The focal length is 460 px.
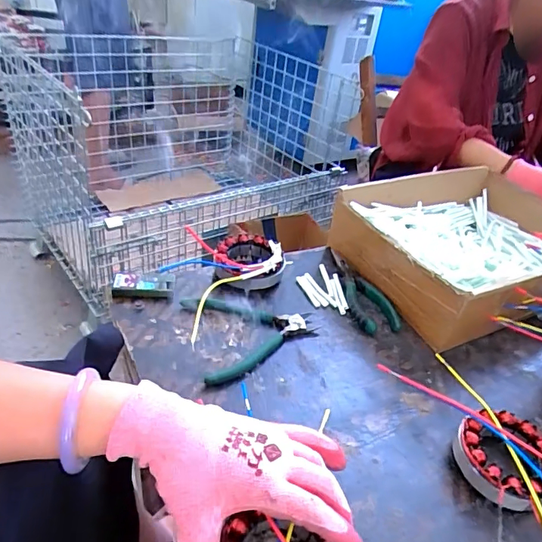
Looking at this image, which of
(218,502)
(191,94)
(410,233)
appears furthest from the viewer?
(191,94)

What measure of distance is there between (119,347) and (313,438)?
21.1 centimetres

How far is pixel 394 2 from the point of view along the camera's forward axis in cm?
165.9

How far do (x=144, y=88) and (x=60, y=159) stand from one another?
48.8cm

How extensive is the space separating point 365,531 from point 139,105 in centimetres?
162.9

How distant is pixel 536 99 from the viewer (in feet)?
3.278

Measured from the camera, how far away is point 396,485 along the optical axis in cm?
38.2

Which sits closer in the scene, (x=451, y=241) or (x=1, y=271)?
(x=451, y=241)

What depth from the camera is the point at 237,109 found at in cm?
171.7

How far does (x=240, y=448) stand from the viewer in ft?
0.988

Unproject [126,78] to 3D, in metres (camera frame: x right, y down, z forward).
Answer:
(-0.470, -0.627, 1.555)

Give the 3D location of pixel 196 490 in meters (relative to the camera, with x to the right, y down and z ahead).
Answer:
(-0.047, 0.138, 0.287)

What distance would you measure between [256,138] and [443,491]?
5.003 ft

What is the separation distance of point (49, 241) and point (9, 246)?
23.4 cm

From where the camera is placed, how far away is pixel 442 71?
0.912 metres

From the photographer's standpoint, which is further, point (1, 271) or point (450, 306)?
point (1, 271)

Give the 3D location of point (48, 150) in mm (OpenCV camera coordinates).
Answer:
(-593, -319, 1270)

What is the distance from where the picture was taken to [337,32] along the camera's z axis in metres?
1.777

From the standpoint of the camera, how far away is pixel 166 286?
0.533 meters

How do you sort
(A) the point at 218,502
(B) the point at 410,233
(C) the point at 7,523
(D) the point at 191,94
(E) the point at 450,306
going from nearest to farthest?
(A) the point at 218,502 < (C) the point at 7,523 < (E) the point at 450,306 < (B) the point at 410,233 < (D) the point at 191,94

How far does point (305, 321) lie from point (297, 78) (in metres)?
1.133

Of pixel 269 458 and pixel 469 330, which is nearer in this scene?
pixel 269 458

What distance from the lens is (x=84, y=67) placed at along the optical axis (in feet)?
4.972
